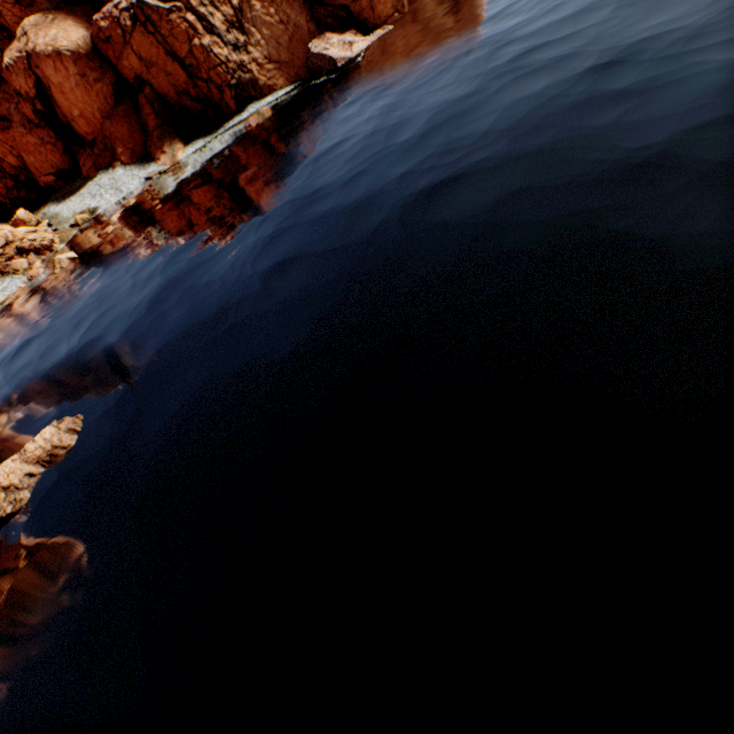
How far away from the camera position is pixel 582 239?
11.0m

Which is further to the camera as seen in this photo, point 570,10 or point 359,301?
point 570,10

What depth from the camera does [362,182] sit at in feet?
65.0

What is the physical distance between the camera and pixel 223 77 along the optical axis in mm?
44469

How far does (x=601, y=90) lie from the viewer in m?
16.1

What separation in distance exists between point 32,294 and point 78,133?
37.4 meters

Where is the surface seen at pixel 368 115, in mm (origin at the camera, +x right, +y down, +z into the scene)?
(125, -18338, 26734)

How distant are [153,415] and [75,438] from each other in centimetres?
415

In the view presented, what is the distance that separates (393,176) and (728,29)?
14.6 meters

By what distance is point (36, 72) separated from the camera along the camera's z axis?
47.8 m

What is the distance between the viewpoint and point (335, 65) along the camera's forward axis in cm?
4241

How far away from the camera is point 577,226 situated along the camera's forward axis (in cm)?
1145

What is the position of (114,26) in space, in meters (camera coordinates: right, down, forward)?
(-29.76, -40.02, 43.19)

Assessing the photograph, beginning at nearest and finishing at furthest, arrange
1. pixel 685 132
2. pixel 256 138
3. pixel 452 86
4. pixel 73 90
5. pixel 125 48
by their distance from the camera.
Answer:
pixel 685 132, pixel 452 86, pixel 256 138, pixel 125 48, pixel 73 90

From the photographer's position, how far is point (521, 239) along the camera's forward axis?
477 inches

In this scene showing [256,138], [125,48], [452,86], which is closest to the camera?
[452,86]

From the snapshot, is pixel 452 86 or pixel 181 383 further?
pixel 452 86

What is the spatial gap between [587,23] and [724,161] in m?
17.6

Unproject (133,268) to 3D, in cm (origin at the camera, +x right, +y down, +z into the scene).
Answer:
(-1657, -696, 2606)

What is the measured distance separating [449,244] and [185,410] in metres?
11.5

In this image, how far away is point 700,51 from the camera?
14930 mm

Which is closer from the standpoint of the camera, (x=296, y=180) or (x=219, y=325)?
(x=219, y=325)

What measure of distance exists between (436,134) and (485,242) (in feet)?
36.2
